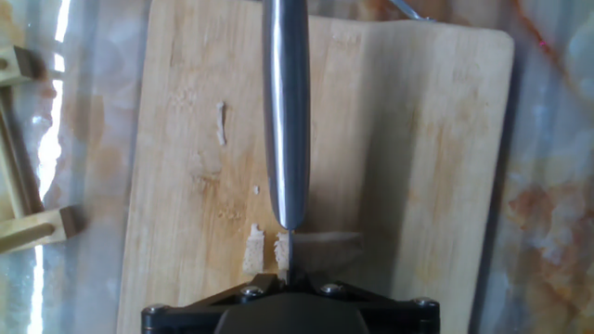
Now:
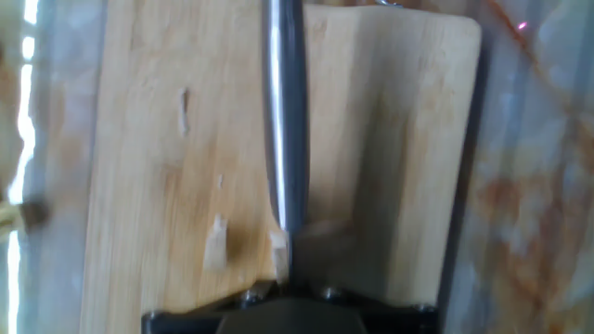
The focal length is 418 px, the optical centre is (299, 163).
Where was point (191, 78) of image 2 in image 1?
[229, 92]
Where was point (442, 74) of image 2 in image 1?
[475, 86]
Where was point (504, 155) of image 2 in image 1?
[536, 165]
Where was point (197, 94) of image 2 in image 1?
[234, 107]
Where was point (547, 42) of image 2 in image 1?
[577, 54]
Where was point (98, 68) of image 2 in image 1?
[138, 82]
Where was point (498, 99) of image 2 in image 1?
[530, 110]
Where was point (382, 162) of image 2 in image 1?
[416, 173]
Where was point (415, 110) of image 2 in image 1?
[449, 122]
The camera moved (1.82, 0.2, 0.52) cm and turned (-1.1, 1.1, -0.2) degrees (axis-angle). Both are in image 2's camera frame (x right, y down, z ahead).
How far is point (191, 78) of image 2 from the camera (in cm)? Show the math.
Match in image 1: (229, 92)
Lens distortion: small
With the camera's turn undone = (229, 92) rotated by (1.1, -1.1, 0.2) degrees = (221, 83)
Parallax in x = 221 - 191 = 30 px
Pixels from centre = 221 - 299 = -78 px
Depth = (focal length · move right - pixels from centre · move ahead) / parallax = (418 · 1.82 - (-78) · 0.52) / 30 = (760.76 - (-40.56)) / 30 = 801.32 / 30 = 26.7 cm
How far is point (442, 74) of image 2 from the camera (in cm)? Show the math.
Match in image 1: (475, 86)
Lens distortion: small
With the camera's turn undone = (475, 86) rotated by (1.1, -1.1, 0.2) degrees = (467, 79)
Parallax in x = 467 - 442 = 25 px
Pixels from centre = 467 - 299 = 168 px
Depth = (focal length · move right - pixels from centre · move ahead) / parallax = (418 · 1.82 - 168 · 0.52) / 25 = (760.76 - 87.36) / 25 = 673.4 / 25 = 26.9 cm
